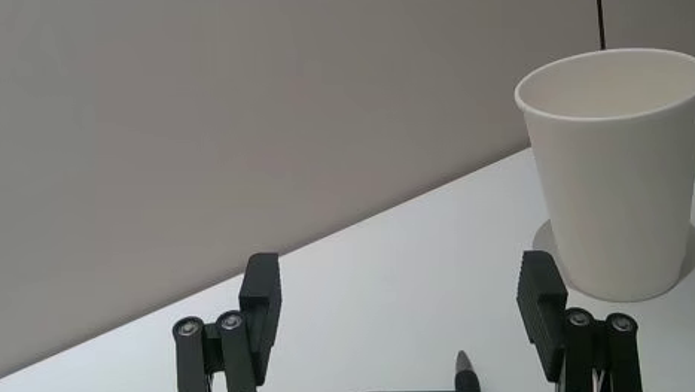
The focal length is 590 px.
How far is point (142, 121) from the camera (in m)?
0.363
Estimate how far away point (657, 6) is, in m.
0.496
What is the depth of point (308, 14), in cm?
38.1
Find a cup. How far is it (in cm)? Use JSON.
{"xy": [627, 210], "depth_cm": 27.2}
